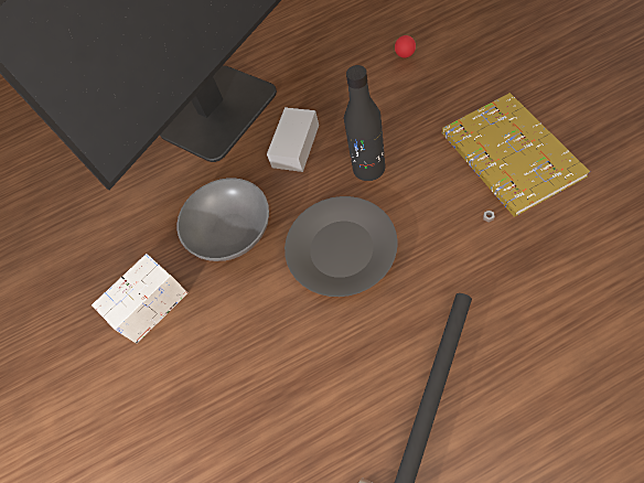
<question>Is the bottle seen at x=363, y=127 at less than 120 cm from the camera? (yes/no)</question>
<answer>Yes.</answer>
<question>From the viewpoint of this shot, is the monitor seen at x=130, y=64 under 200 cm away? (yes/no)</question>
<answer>Yes.</answer>
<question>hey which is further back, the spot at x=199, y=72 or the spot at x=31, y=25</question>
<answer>The spot at x=199, y=72.</answer>
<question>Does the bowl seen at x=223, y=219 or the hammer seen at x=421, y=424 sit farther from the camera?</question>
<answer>The bowl.</answer>
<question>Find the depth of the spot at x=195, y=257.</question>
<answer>Roughly 92.6 cm.</answer>
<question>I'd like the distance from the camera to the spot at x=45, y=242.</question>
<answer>Roughly 99.6 cm.</answer>
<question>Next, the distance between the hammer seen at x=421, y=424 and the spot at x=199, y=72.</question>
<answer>Roughly 72.9 cm.</answer>
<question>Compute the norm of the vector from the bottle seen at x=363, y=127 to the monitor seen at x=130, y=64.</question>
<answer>Roughly 38.9 cm.</answer>
